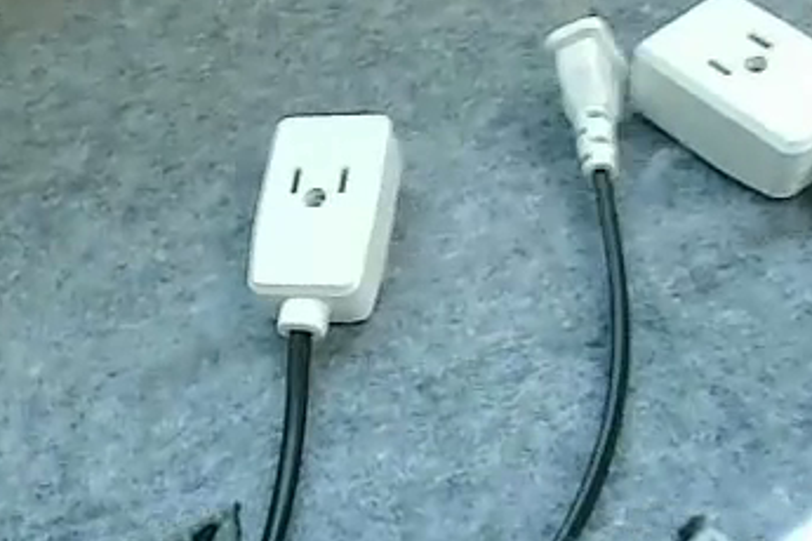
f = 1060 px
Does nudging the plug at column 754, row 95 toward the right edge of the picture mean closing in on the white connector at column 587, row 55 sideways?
No

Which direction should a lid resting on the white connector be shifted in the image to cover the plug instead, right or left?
Right

